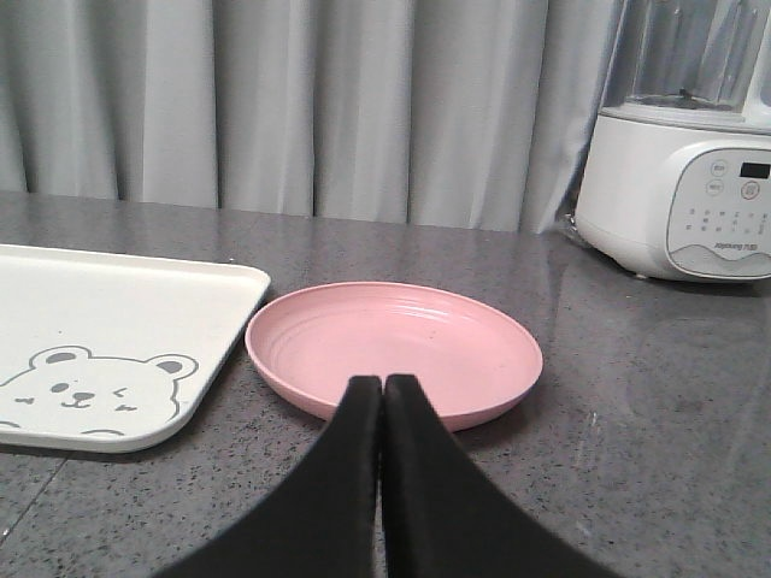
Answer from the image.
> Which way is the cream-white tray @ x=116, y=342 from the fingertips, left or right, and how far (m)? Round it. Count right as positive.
-0.18
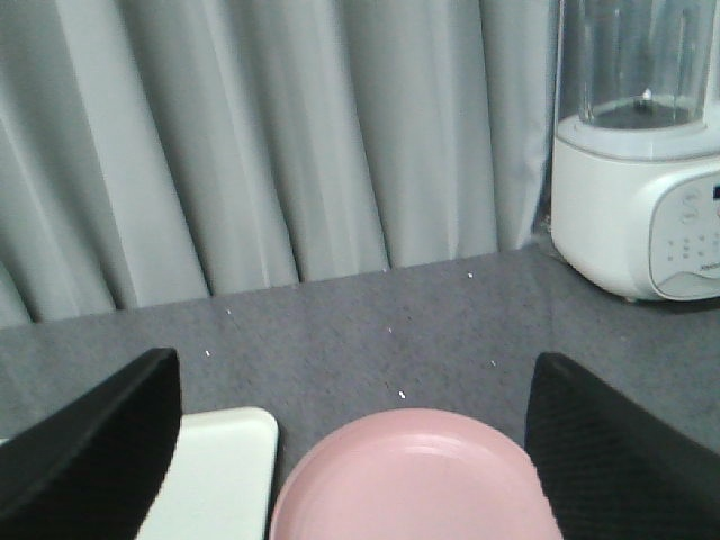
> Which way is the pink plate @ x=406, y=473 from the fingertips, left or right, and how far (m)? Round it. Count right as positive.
+0.04
